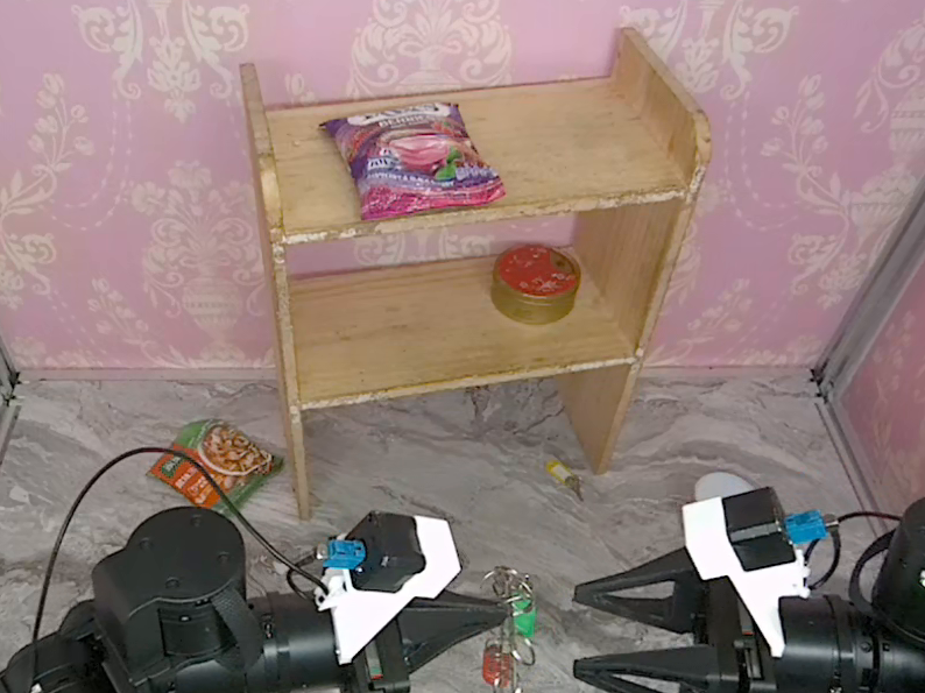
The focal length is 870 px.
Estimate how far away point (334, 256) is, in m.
1.13
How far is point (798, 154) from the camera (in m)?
1.02
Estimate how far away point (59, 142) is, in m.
1.00
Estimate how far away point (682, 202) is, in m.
0.81
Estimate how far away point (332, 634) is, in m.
0.47
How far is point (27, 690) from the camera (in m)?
0.43
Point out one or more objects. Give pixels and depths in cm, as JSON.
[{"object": "wooden two-tier shelf", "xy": [538, 235], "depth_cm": 108.9}, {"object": "round red-lid tin", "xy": [536, 285], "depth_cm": 98.0}, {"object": "purple snack bag", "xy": [419, 158], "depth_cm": 77.2}]
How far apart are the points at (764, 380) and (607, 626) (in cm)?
49.5
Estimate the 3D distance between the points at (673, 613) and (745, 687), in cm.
9.1
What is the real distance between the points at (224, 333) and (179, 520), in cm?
82.8
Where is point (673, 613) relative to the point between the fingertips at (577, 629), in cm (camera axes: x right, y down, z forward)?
6.4, -0.7, 1.6
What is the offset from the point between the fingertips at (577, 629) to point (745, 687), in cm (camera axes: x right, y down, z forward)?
7.0, 1.6, -7.2
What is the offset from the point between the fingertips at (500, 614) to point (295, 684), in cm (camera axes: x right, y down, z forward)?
-11.9, 2.9, -4.8
